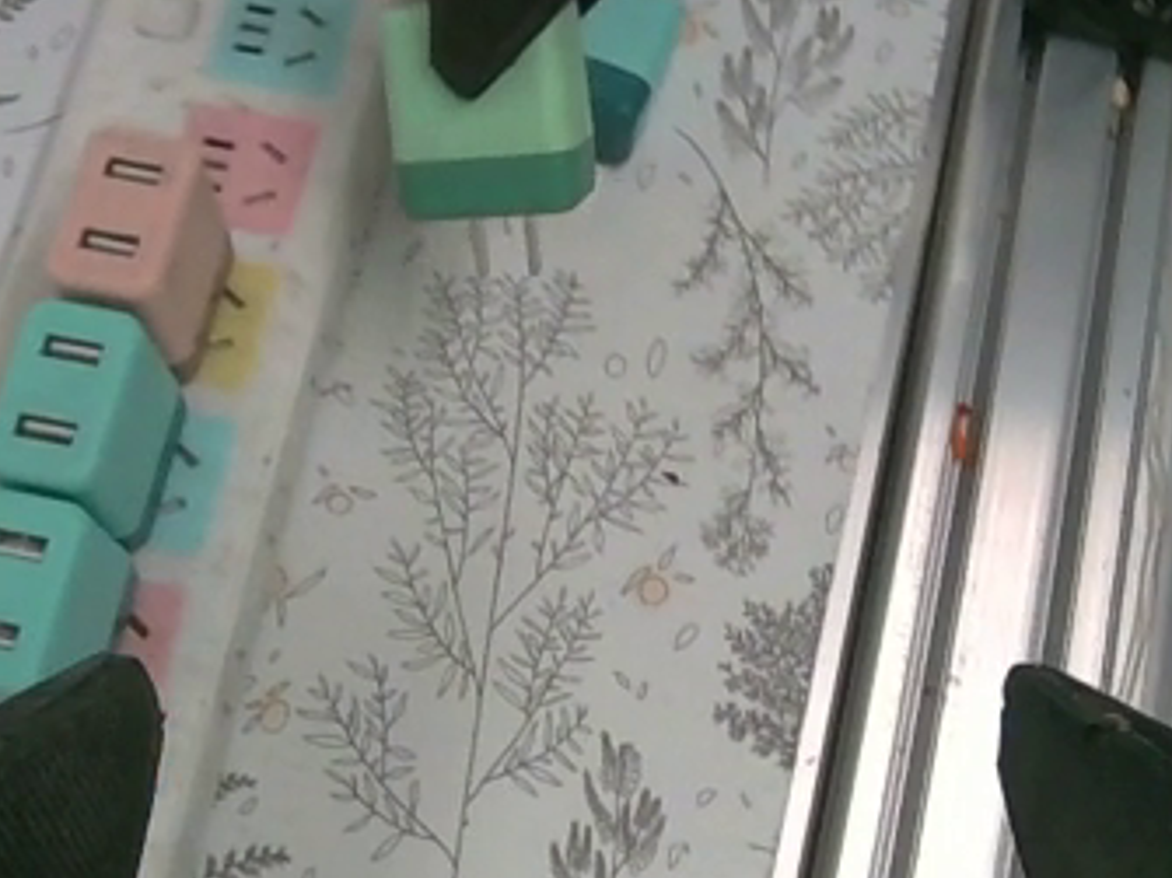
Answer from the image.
If the items were listed from top to bottom as they appear in the image, would the teal plug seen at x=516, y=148 come before the blue USB block seen at x=89, y=411?
yes
In image coordinates where x increases rightward, what sign, negative or positive, does the horizontal displacement from the teal plug to the blue USB block seen at x=89, y=411 have?
negative
When the teal plug and the blue USB block seen at x=89, y=411 are slid together sideways, which edge of the blue USB block seen at x=89, y=411 makes contact, left or right?
right
